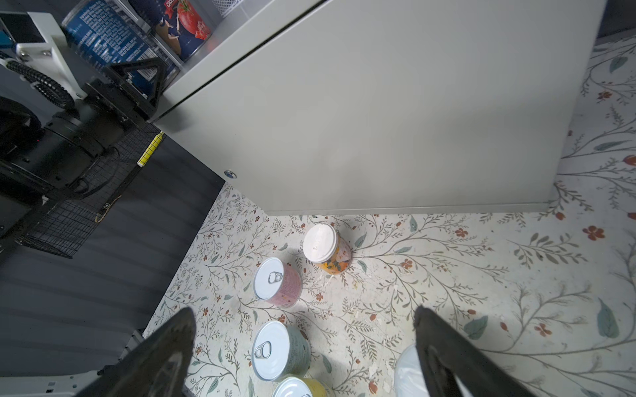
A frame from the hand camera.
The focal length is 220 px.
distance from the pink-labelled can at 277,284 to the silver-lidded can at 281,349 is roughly 9.5 cm
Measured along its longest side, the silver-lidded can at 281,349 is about 9.4 cm.
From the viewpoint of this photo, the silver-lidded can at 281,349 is 33.2 cm away.
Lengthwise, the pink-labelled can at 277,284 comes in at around 9.4 cm.
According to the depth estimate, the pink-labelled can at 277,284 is 39.9 cm from the camera.
